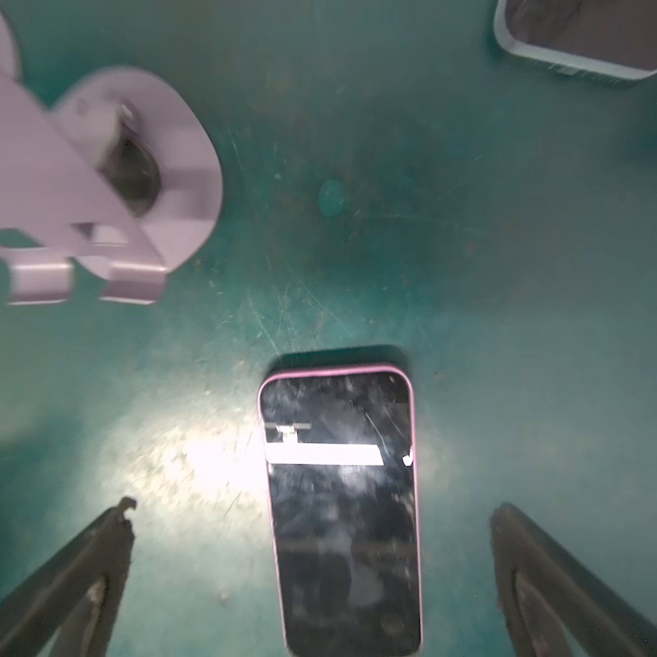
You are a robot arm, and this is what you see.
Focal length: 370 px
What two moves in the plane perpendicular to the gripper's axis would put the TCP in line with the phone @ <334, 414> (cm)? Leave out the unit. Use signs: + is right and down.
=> [+1.3, +2.9]
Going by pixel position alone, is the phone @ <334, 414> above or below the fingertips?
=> above
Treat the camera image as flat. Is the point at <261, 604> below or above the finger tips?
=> below
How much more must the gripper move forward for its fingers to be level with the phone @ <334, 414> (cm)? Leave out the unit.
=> 7.5
